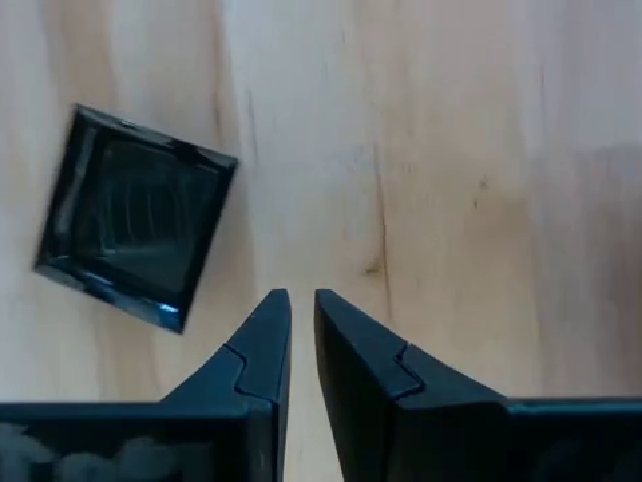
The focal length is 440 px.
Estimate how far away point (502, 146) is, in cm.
13.4
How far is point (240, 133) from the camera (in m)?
0.15
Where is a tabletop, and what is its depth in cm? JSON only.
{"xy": [486, 159], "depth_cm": 13.6}
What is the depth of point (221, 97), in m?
0.15
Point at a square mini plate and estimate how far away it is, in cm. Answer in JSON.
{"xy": [134, 218], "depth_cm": 16.1}
